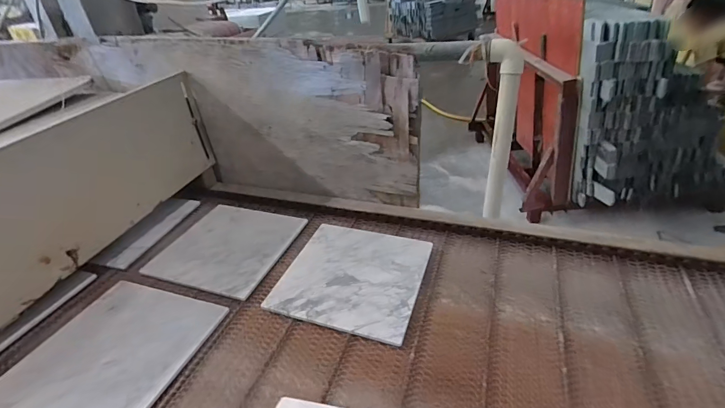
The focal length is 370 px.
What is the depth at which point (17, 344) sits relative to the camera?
738 mm

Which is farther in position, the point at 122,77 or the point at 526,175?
the point at 526,175

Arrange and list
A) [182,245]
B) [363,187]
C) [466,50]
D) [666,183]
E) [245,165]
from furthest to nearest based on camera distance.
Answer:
1. [666,183]
2. [466,50]
3. [245,165]
4. [363,187]
5. [182,245]

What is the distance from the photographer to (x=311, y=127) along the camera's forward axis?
3.340ft

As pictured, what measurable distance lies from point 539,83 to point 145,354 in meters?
2.048

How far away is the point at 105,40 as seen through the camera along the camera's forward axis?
105.9cm

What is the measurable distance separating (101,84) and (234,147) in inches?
18.57

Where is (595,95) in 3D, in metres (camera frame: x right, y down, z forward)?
(0.986, -0.459, 1.563)

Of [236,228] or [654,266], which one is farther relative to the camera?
[236,228]

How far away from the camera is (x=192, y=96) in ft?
3.528

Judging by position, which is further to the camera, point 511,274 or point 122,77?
point 122,77

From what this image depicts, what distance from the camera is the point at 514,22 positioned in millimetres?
2172

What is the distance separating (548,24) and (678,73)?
1.906 feet

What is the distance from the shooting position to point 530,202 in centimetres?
201.5

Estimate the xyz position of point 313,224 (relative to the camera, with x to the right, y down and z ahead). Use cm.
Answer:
(-13.5, 5.6, 102.1)

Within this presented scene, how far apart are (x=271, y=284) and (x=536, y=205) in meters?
1.642

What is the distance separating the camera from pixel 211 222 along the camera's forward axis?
103.2 centimetres

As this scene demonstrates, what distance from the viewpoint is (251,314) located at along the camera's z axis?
0.772m

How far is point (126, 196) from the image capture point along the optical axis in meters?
0.929

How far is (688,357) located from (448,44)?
1221 mm

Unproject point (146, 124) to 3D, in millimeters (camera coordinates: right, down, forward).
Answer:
(-558, -205, 954)

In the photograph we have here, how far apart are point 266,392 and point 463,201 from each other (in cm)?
175.8

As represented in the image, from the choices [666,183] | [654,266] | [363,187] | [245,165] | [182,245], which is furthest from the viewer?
[666,183]
